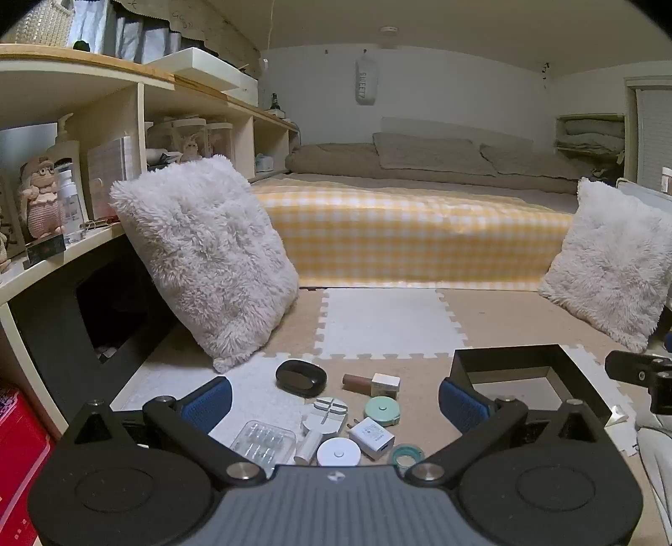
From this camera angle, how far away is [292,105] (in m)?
1.82

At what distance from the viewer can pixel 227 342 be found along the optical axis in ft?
1.65

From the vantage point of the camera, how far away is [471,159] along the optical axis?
5.600 ft

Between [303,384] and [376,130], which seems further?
[376,130]

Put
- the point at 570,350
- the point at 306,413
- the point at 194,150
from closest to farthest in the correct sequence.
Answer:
the point at 306,413 → the point at 570,350 → the point at 194,150

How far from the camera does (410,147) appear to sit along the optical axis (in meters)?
1.72

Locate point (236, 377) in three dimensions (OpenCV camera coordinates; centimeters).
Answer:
(-16.4, 11.8, 49.5)

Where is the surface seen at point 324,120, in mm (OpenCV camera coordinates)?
(-76, -1260, 1864)

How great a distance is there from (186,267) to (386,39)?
6.859 feet

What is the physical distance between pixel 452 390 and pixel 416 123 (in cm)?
220.6

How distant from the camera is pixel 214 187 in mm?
507

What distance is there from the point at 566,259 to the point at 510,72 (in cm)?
193.2

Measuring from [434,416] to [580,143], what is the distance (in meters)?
2.27

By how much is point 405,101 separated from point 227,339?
2.04 metres

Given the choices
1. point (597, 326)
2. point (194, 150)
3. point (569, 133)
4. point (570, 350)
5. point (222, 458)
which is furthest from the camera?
point (569, 133)

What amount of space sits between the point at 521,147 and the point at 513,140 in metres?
0.08

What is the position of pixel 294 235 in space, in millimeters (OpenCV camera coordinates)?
(-98, -170, 740)

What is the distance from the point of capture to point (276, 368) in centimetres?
52.0

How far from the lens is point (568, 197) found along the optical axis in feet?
5.24

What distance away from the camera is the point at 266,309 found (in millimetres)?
565

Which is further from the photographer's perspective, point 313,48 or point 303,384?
point 313,48

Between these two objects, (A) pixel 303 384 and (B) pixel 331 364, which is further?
(B) pixel 331 364

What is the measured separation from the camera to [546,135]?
1734 mm
